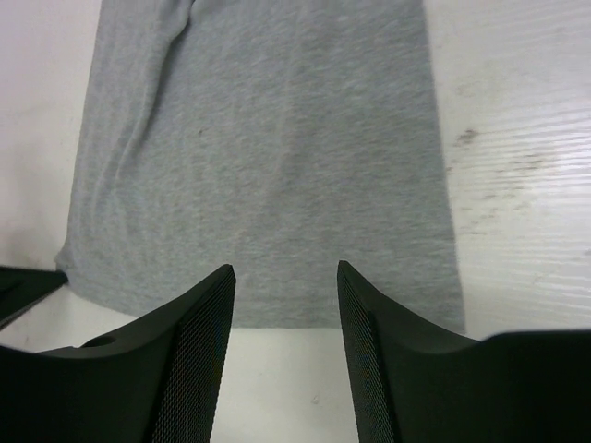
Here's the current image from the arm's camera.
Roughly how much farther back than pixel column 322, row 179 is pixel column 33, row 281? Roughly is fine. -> 12 centimeters.
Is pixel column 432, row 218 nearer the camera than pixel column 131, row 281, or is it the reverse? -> That's pixel column 432, row 218.
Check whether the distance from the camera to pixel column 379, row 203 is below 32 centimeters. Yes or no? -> Yes.
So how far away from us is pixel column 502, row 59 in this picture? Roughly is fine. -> Estimated at 18 centimeters.
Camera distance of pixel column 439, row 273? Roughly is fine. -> It's about 19 centimeters away.
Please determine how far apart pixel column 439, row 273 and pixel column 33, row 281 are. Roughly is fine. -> It comes to 36 centimeters.
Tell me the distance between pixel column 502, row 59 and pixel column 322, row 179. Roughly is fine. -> Somewhere around 11 centimeters.
